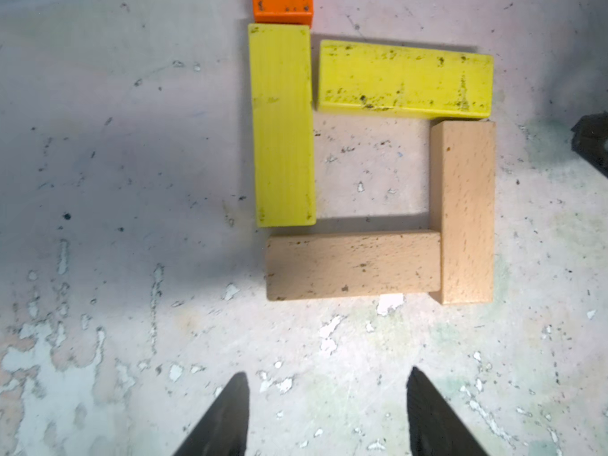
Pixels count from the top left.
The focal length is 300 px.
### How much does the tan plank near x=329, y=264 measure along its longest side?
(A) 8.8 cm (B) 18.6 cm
(A) 8.8 cm

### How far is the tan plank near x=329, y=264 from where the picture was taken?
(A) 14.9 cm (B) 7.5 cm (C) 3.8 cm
(A) 14.9 cm

